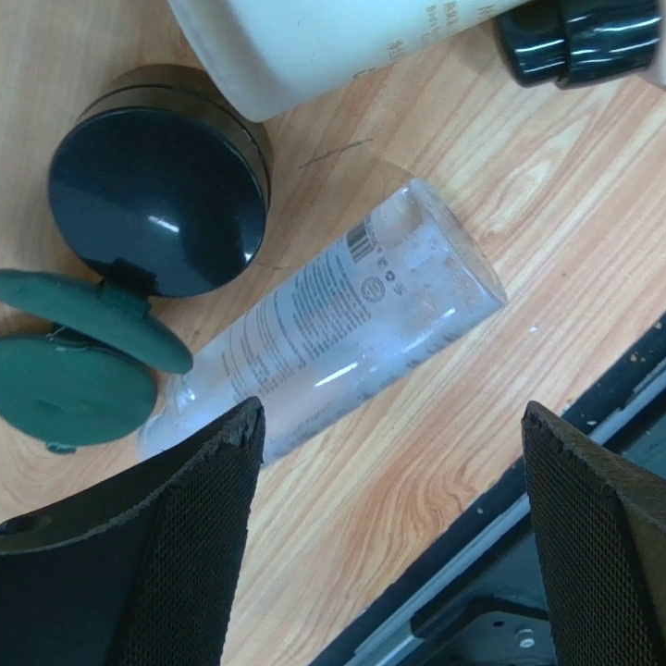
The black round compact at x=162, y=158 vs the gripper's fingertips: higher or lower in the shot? In the shot, the black round compact at x=162, y=158 appears higher than the gripper's fingertips.
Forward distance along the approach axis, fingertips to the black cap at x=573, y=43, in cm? It's 4.4 cm.
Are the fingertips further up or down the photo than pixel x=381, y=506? In the photo, the fingertips appear further up.
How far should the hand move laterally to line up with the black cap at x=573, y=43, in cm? About 3.7 cm to the right, I think.
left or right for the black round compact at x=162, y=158 Looks like left.
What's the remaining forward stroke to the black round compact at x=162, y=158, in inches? 1.0 in in the pointing direction.
